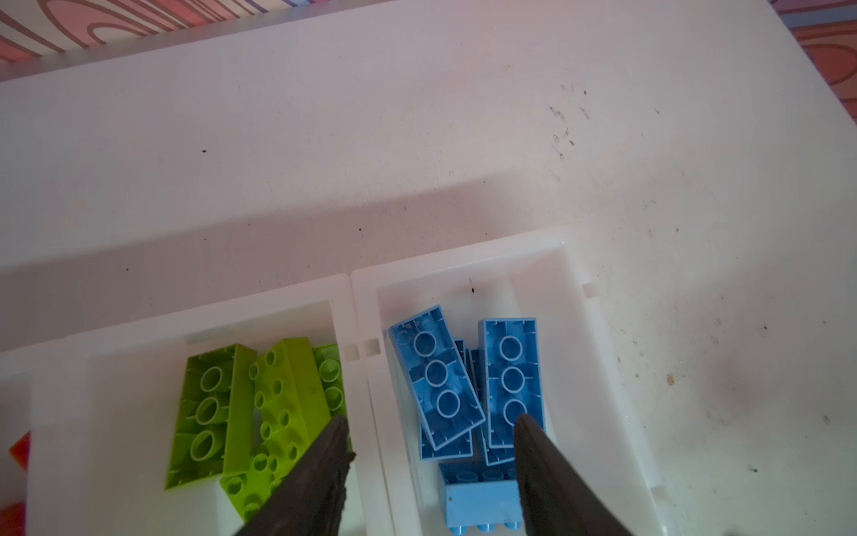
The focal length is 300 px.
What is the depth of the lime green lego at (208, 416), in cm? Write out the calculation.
Real span: about 3.9 cm
Edge pixels: (178, 412), (252, 424)
Span in pixels = sqrt((252 - 178)^2 + (424 - 412)^2) = 75 px
Depth = focal length * real span / span in pixels = 300 * 3.9 / 75 = 15.6 cm
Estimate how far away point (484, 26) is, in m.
0.294
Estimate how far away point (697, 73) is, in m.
0.304
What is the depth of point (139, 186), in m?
0.227
